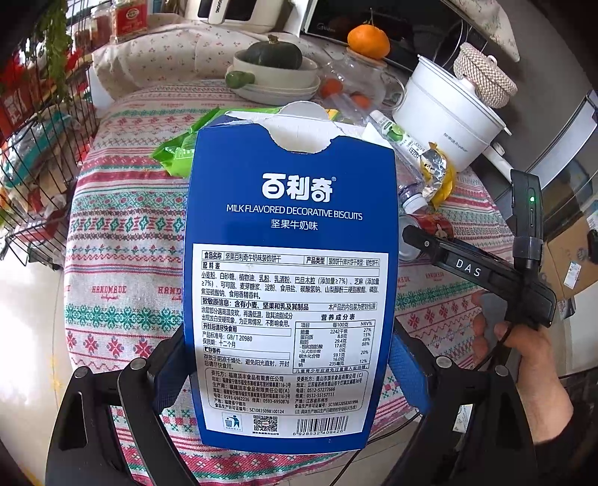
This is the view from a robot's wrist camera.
whats closer to the camera the patterned tablecloth at pixel (123, 269) or the blue biscuit box at pixel (292, 232)
(A) the patterned tablecloth (B) the blue biscuit box
B
From the spot at pixel (398, 338), how far is the patterned tablecloth at pixel (123, 269)?
(A) 107 millimeters (B) 204 millimeters
B
Work out which of the spot at pixel (398, 338) and the spot at pixel (418, 326) is closer to the camera.
(A) the spot at pixel (418, 326) (B) the spot at pixel (398, 338)
B
So how far is the blue biscuit box at pixel (292, 232) from the spot at pixel (418, 326)?
(A) 645 millimeters (B) 202 millimeters (C) 361 millimeters (D) 113 millimeters
B
Which is closer to where the photo was taken from, the spot at pixel (105, 253) or the spot at pixel (220, 269)?
(A) the spot at pixel (220, 269) (B) the spot at pixel (105, 253)
A
What's the depth of the spot at pixel (142, 280) in this frame?
(A) 160 millimeters (B) 73 millimeters (C) 33 millimeters (D) 15 millimeters
A
i need the depth for the spot at pixel (287, 171)
(A) 87 millimeters (B) 45 millimeters (C) 322 millimeters (D) 167 millimeters
A
The spot at pixel (306, 361) is how far from the camera?
(A) 552 millimeters (B) 157 millimeters (C) 295 millimeters (D) 84 millimeters
D
